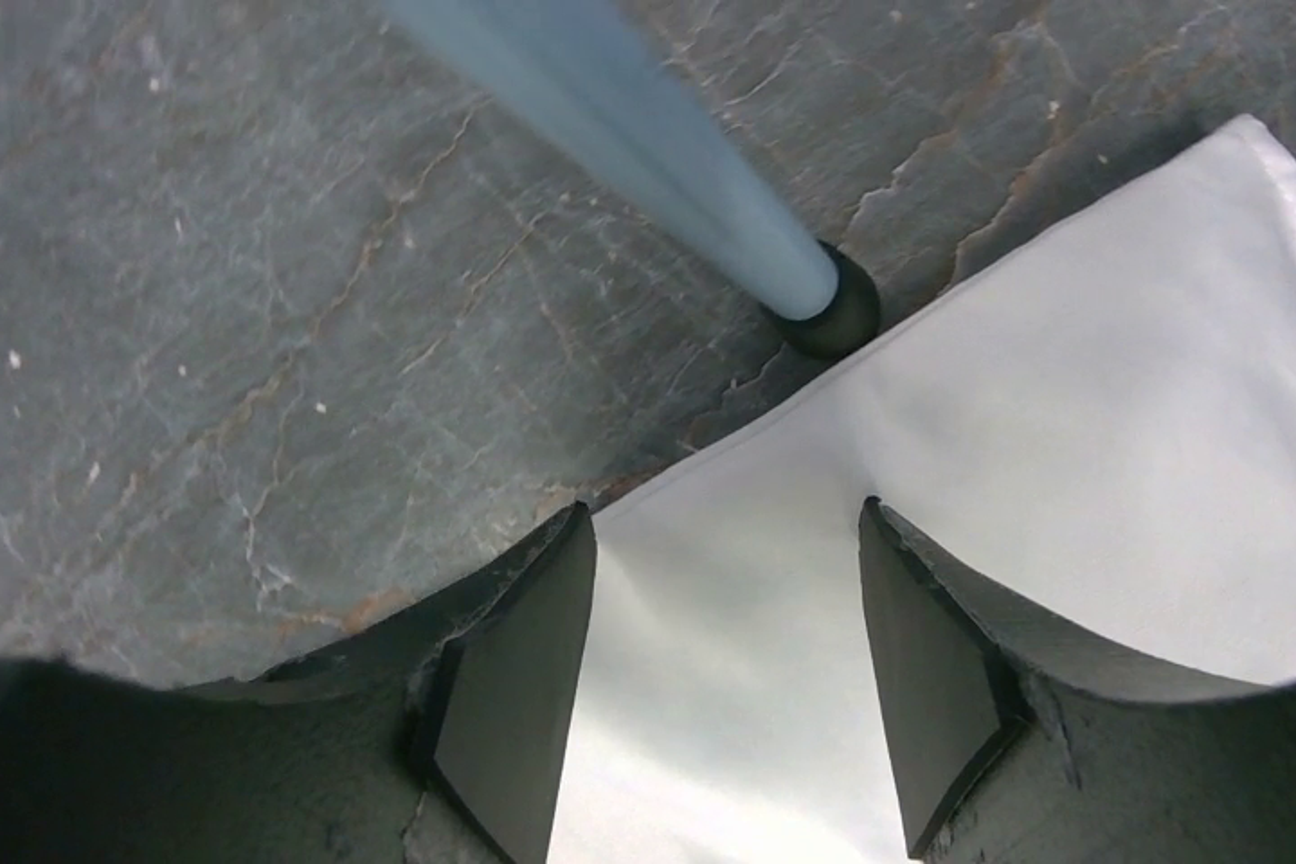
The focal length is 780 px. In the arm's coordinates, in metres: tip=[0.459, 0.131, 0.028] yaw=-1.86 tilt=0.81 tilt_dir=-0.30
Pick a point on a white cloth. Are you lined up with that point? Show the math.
White cloth: pixel (1149, 422)
Where the gripper would land, going straight down: (725, 508)
Offset right in the image ≈ 0.086 m
Offset up in the image ≈ 0.019 m
Image right, in the arm's axes = (cos(yaw), sin(yaw)) = (cos(-1.86), sin(-1.86)) = (-0.285, -0.958)
Image up, in the arm's axes = (-sin(yaw), cos(yaw)) = (0.958, -0.285)
Move = offset right · image right + offset up · image up = 0.086 · (-0.285, -0.958) + 0.019 · (0.958, -0.285) = (-0.006, -0.088) m
Target = tip + move = (0.459, 0.131) + (-0.006, -0.088) = (0.453, 0.043) m
Length of the move = √((-0.006)² + (-0.088)²) = 0.088 m
Lined up (within 0.02 m)? 0.088 ≥ 0.02, so no
